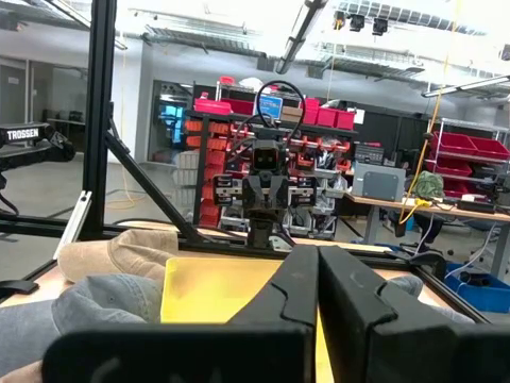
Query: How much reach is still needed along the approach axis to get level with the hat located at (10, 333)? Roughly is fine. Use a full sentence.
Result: Ignoring sideways offset, the hat located at (10, 333) is ahead of the fingertips along the approach axis by 7 in.
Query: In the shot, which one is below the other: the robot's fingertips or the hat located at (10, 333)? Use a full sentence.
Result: The hat located at (10, 333) appears below the robot's fingertips in the shot.
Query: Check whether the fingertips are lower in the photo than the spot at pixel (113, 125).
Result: Yes.
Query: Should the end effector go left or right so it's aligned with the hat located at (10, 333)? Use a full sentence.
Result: The hat located at (10, 333) is positioned to the gripper's left.
